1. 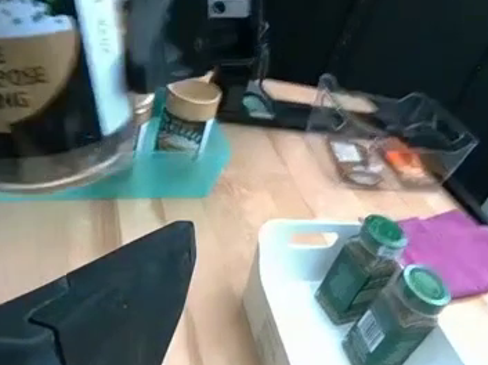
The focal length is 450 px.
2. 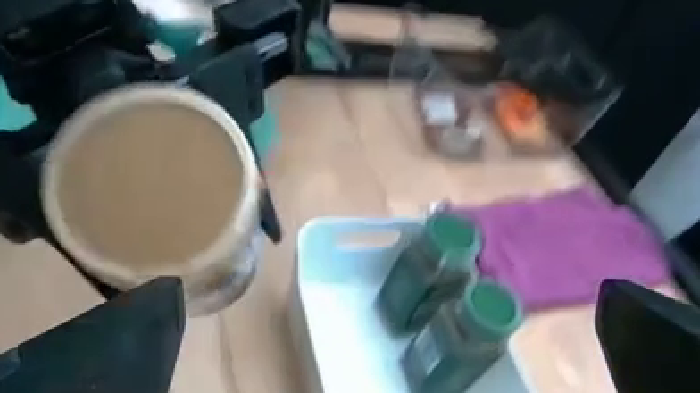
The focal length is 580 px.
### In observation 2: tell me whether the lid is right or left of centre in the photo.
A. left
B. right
B

